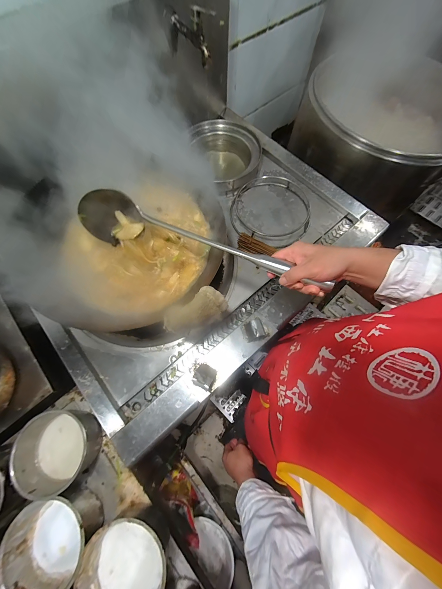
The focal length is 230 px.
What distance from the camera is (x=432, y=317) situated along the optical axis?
256 millimetres

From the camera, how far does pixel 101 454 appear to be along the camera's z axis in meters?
0.533

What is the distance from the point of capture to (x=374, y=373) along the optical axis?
0.240 meters

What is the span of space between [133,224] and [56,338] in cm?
38.1

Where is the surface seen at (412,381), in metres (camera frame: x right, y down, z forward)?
(0.177, 0.080, 0.211)

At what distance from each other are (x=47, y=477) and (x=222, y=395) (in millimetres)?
924

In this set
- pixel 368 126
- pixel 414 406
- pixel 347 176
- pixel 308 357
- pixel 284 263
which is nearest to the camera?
pixel 414 406

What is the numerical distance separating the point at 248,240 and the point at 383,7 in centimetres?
91.9

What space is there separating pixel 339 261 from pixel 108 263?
1.736ft

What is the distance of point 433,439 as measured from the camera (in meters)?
0.167

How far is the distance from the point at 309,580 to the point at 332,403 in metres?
0.185

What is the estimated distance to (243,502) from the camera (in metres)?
0.438

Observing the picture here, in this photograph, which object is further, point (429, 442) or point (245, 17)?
point (245, 17)

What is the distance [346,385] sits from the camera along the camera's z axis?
9.97 inches

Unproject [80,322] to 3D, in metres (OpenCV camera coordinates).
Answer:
(-0.270, 0.055, 0.437)

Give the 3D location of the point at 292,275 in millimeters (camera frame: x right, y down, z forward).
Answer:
(112, -30, 358)

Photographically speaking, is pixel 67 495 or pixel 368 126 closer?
pixel 67 495

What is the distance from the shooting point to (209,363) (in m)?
0.626

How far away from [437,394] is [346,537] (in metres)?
0.136

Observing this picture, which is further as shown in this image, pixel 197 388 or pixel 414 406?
pixel 197 388

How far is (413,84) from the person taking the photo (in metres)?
0.876

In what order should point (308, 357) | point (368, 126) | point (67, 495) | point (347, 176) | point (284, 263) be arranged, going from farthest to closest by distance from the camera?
point (368, 126), point (347, 176), point (67, 495), point (284, 263), point (308, 357)

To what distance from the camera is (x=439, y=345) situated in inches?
8.65
